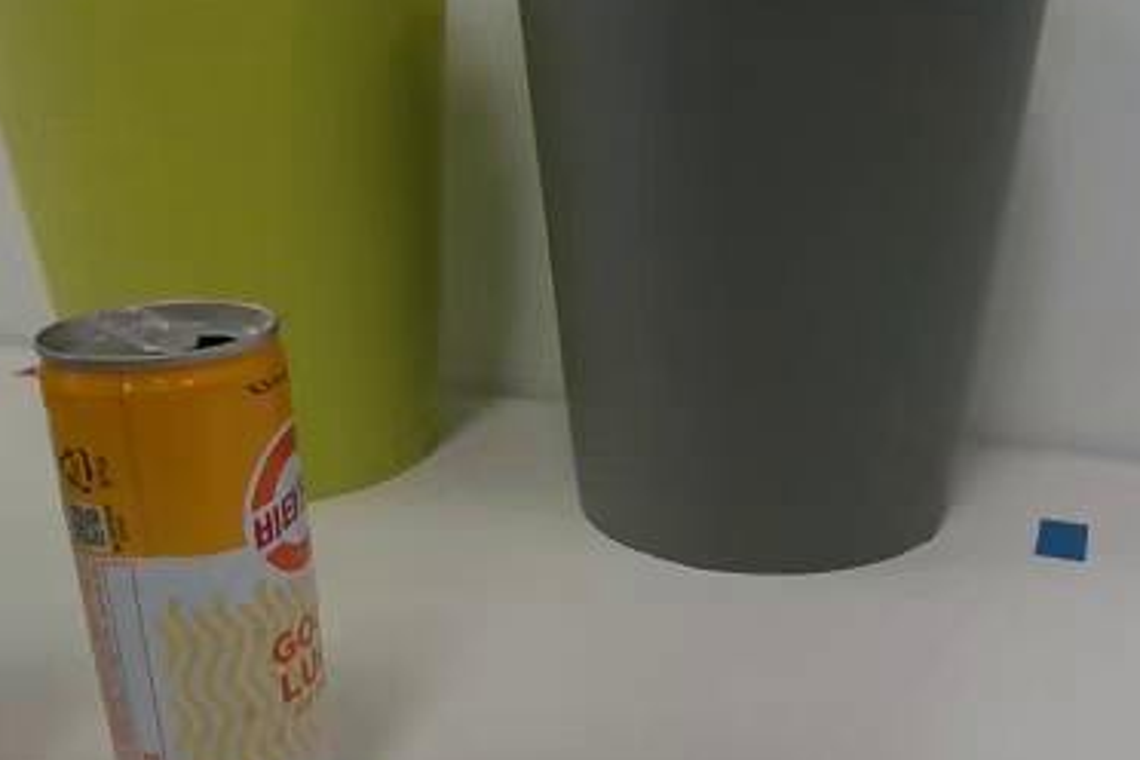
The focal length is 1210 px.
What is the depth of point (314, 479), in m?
0.518
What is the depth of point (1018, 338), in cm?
57.1
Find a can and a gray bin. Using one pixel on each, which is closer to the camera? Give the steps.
Can: pixel (176, 461), depth ≈ 25.4 cm
Gray bin: pixel (773, 203), depth ≈ 39.5 cm
Comparison: 25.4 < 39.5
Closer: can
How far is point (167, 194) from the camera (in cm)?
45.5
